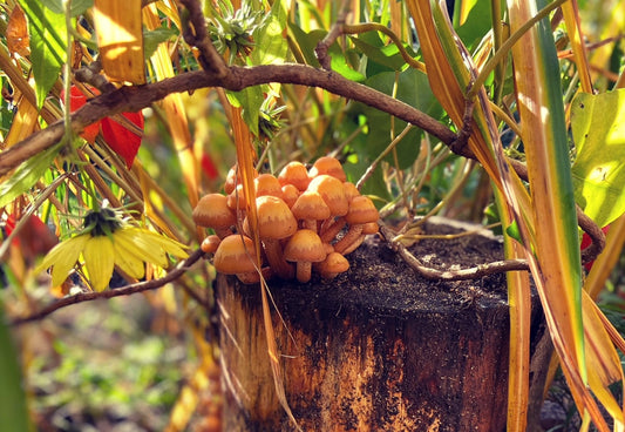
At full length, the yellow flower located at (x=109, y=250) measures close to 6.6 cm.
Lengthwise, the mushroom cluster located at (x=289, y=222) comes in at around 9.1 cm.
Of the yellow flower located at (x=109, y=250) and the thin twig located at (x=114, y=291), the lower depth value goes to the yellow flower.
